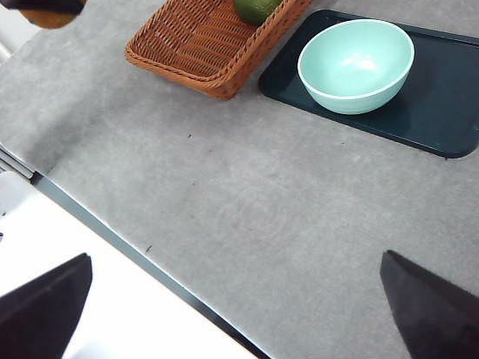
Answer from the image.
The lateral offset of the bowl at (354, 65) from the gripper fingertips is 14.4 centimetres to the right.
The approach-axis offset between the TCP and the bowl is 39.0 centimetres.
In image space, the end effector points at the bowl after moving up.
